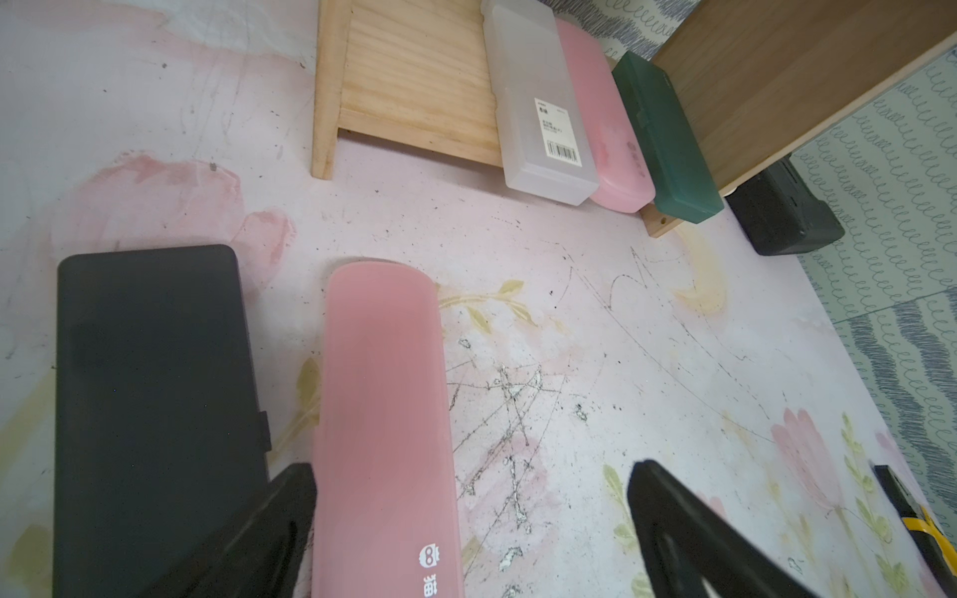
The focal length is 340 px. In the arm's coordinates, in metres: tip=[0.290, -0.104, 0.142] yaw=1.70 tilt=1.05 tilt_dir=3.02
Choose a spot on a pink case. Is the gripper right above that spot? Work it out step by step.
Pink case: pixel (382, 414)
Going straight down, the gripper lands at: (392, 490)
Error right in the image ~ -0.010 m
Error up in the image ~ 0.036 m
Image right, in the arm's axes = (cos(yaw), sin(yaw)) = (cos(1.70), sin(1.70)) = (-0.129, 0.992)
Image up, in the arm's axes = (-sin(yaw), cos(yaw)) = (-0.992, -0.129)
Move = error right * image right + error up * image up = -0.010 * (-0.129, 0.992) + 0.036 * (-0.992, -0.129) = (-0.034, -0.015) m
Target = tip + move = (0.290, -0.104) + (-0.034, -0.015) = (0.256, -0.119) m
Distance to move = sqrt((-0.034)**2 + (-0.015)**2) = 0.037 m
Lined up (within 0.02 m)? 0.037 >= 0.02, so no
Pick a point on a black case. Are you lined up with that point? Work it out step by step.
Black case: pixel (155, 387)
Going straight down, the gripper lands at: (392, 490)
Error right in the image ~ -0.114 m
Error up in the image ~ 0.037 m
Image right, in the arm's axes = (cos(yaw), sin(yaw)) = (cos(1.70), sin(1.70)) = (-0.129, 0.992)
Image up, in the arm's axes = (-sin(yaw), cos(yaw)) = (-0.992, -0.129)
Move = error right * image right + error up * image up = -0.114 * (-0.129, 0.992) + 0.037 * (-0.992, -0.129) = (-0.022, -0.118) m
Target = tip + move = (0.290, -0.104) + (-0.022, -0.118) = (0.268, -0.222) m
Distance to move = sqrt((-0.022)**2 + (-0.118)**2) = 0.120 m
Lined up (within 0.02 m)? 0.120 >= 0.02, so no
